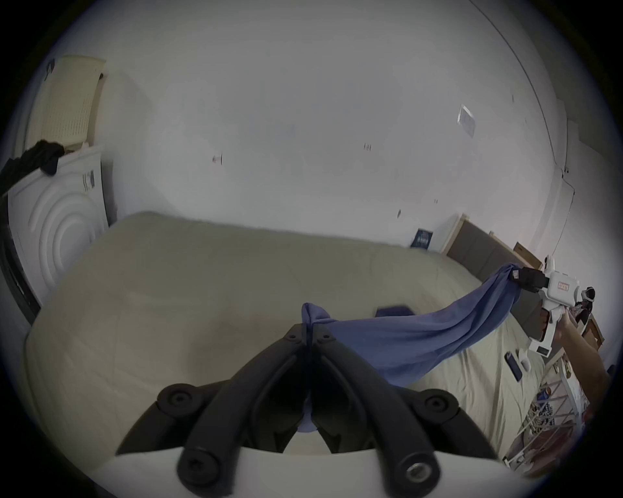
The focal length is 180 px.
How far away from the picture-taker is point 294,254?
2.160ft

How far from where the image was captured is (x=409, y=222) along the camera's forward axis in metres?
1.033

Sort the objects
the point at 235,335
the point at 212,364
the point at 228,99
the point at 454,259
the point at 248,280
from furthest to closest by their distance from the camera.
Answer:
1. the point at 454,259
2. the point at 228,99
3. the point at 248,280
4. the point at 235,335
5. the point at 212,364

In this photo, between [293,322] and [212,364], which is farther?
[293,322]

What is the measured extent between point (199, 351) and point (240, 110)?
80.9cm

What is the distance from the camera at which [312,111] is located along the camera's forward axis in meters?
0.624

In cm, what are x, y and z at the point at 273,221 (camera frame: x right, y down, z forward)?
(-18.1, -13.5, 85.2)

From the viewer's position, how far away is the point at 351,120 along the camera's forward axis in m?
0.670

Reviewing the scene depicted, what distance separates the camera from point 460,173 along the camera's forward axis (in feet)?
2.997

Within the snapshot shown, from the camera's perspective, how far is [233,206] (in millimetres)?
771

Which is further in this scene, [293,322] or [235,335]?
[293,322]

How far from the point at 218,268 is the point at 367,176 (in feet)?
2.492

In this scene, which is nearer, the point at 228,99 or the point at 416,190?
the point at 228,99

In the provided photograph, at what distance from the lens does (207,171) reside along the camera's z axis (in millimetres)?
662

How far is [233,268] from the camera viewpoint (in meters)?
0.499

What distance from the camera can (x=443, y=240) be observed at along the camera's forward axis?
1.192 m

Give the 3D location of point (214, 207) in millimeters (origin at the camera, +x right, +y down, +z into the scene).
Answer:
(-443, -192, 752)

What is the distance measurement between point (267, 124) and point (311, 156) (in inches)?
9.20

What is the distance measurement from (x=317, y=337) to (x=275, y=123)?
0.790m

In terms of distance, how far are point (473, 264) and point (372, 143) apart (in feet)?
3.316

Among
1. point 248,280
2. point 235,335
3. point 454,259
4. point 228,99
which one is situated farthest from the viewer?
point 454,259

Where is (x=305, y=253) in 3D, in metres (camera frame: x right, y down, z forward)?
(-0.024, 0.014, 0.681)

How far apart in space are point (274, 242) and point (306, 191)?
0.290 m
